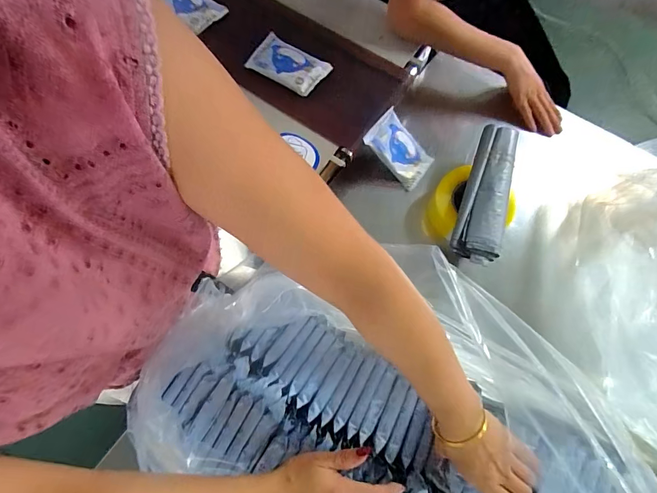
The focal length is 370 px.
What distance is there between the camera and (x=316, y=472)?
41.9 cm

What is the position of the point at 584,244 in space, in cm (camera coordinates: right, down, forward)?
(46.6, -0.4, 67.9)

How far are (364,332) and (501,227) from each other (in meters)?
0.374

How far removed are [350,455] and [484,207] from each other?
431mm

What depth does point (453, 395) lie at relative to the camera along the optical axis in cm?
36.1

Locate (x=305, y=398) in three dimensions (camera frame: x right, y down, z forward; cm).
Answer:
(-3.4, 22.3, 53.6)

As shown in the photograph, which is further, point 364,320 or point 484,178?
point 484,178

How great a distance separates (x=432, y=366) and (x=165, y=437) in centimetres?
30.0

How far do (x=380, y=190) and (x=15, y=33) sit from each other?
63.7cm

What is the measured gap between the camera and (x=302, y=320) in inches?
22.54

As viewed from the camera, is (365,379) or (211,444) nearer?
(211,444)

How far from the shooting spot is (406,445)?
51.5cm

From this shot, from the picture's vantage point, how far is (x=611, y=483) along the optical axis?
0.424m

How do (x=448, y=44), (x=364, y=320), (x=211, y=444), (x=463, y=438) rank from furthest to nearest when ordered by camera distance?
(x=448, y=44), (x=211, y=444), (x=463, y=438), (x=364, y=320)

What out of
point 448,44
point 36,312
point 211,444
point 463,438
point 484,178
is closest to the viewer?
point 36,312

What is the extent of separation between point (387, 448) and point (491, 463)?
0.496ft

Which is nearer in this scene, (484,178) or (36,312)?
(36,312)

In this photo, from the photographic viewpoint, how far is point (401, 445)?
1.689ft

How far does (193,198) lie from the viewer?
24.1 centimetres

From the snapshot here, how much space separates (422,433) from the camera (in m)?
0.519

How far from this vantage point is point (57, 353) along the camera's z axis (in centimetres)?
21.9

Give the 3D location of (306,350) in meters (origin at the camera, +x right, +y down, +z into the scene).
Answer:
(-0.034, 0.158, 0.557)

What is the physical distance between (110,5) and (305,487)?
1.485 feet
